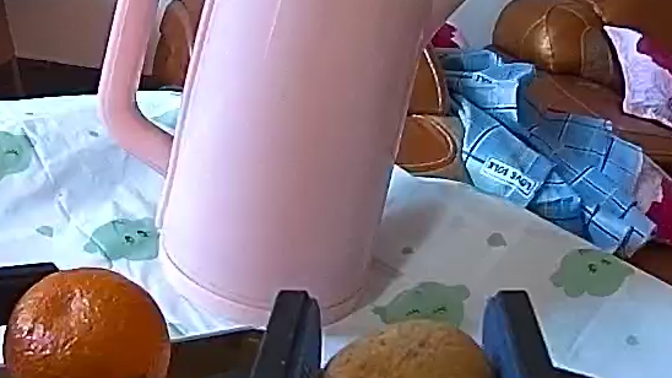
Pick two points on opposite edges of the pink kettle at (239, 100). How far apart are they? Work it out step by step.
Real size ≈ 18.4 cm
Edges: (107, 55), (394, 154)
Apparent size = √((394 − 107)² + (154 − 55)²) = 304 px
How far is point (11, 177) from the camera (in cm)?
46.4
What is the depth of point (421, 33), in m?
0.417
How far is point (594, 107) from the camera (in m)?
2.263
